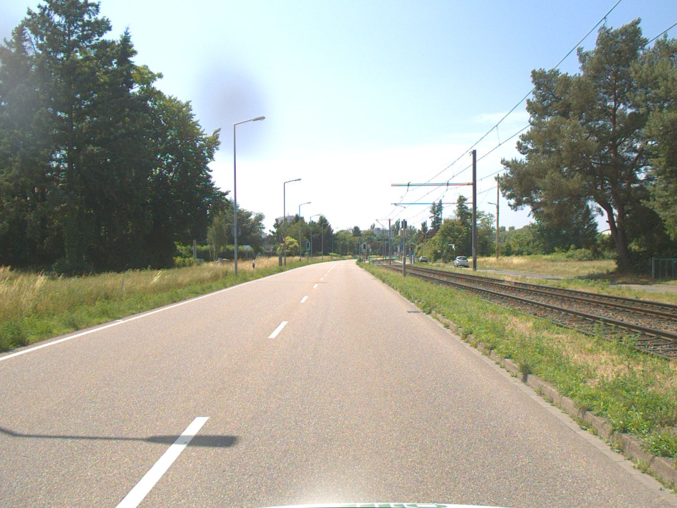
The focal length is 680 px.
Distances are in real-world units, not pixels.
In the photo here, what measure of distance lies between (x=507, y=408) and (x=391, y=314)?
32.2 feet

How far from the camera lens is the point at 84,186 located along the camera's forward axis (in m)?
49.9

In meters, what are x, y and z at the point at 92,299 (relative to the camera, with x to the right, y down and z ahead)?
(-6.63, 1.16, 18.59)

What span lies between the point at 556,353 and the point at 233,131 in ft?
105

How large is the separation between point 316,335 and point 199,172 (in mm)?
54844

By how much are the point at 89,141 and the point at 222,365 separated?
41437mm

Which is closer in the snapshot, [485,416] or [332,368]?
[485,416]

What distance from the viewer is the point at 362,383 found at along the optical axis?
7.95 m

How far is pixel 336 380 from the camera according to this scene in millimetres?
8126

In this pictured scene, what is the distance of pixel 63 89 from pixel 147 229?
1684cm

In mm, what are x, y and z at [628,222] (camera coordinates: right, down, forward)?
(18526, -1885, 43061)

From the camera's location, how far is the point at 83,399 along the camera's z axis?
23.0ft

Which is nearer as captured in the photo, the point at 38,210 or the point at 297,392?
the point at 297,392

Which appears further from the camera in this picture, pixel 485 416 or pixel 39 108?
pixel 39 108

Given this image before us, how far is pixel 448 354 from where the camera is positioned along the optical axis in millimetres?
10046

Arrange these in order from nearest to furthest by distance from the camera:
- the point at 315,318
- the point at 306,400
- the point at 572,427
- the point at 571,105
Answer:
the point at 572,427 < the point at 306,400 < the point at 315,318 < the point at 571,105

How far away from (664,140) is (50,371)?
89.5ft

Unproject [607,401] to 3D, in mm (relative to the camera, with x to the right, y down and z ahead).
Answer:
(2424, 1262, 6105)

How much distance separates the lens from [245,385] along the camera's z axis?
25.4ft

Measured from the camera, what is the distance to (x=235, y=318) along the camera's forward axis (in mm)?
15493

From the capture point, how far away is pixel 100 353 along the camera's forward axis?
10.0 m

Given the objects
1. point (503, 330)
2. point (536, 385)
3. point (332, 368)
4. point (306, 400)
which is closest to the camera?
point (306, 400)

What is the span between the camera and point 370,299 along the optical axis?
72.0 feet
